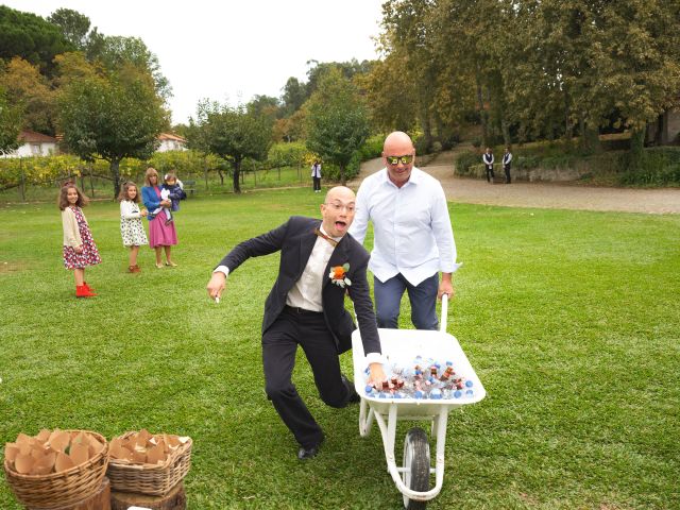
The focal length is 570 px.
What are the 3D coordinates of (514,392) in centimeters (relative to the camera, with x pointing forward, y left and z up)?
(460, -140, -111)

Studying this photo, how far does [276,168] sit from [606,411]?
122 ft

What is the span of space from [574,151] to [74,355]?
25.5 m

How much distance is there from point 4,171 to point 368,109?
22.7m

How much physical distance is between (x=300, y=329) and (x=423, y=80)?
29.4m

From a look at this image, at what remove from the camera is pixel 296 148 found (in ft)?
139

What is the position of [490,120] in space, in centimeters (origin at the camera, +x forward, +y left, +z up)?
(3183, -835, 747)

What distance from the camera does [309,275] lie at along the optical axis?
3.64m

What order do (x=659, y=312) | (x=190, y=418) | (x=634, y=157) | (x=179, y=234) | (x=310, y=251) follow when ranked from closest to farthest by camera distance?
(x=310, y=251) → (x=190, y=418) → (x=659, y=312) → (x=179, y=234) → (x=634, y=157)

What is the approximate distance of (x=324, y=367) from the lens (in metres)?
3.79

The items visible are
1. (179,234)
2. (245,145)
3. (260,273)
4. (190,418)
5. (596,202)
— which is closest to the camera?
(190,418)

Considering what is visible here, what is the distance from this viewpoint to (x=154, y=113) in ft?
96.8

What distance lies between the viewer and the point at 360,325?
3.38 meters

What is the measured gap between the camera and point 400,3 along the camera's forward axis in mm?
28891

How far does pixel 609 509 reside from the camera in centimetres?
314

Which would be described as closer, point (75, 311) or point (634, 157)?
point (75, 311)

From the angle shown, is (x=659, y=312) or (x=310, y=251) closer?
(x=310, y=251)

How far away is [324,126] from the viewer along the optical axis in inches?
1138

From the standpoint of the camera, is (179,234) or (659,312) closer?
(659,312)

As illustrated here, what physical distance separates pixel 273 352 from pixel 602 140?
30.0 metres

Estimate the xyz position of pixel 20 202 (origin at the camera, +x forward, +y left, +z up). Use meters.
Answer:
(27.28, 15.21, 2.51)

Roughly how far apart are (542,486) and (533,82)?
2137cm

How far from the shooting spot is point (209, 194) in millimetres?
30922
